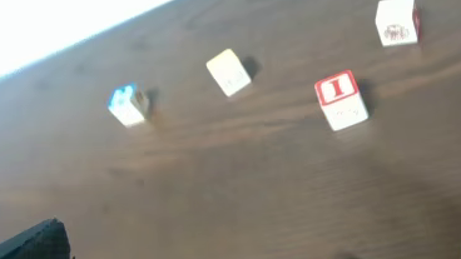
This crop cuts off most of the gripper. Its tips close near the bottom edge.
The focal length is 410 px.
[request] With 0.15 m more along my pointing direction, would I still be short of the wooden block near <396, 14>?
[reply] yes
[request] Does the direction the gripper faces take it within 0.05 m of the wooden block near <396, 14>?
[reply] no
